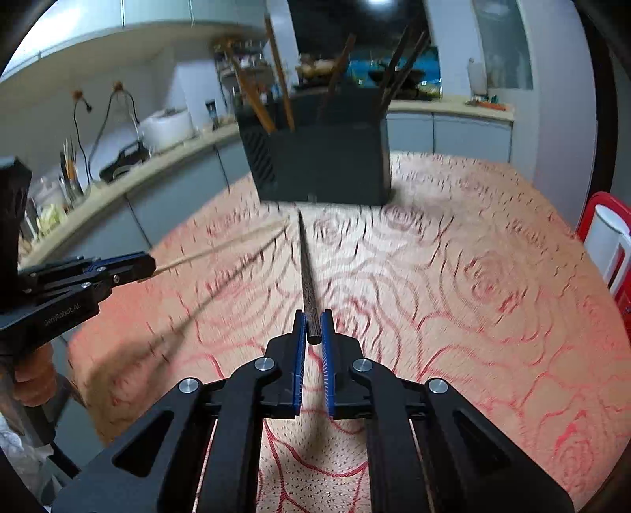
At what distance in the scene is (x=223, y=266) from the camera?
0.269 meters

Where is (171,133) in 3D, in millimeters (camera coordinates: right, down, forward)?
(-677, -596, 903)

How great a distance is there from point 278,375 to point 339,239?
207 mm

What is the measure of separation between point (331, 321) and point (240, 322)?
0.115m

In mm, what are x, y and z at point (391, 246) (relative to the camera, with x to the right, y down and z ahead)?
(81, -13, 245)

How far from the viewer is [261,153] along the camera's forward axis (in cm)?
33.2

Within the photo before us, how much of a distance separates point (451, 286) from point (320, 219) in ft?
0.612

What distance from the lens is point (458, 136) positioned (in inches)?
32.82

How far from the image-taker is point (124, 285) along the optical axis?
0.911 ft

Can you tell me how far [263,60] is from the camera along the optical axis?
1250 mm

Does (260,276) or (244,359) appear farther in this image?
(260,276)

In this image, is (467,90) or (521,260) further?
(467,90)

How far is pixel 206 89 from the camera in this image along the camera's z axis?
1.085 m

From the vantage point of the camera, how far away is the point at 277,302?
0.210 meters

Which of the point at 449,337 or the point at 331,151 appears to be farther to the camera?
the point at 331,151

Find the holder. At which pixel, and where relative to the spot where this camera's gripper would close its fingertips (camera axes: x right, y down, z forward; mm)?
(323,165), offset (12, -159, 177)

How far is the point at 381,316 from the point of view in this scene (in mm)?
179

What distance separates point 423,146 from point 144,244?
46.29 inches

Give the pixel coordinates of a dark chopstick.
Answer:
[305, 268]
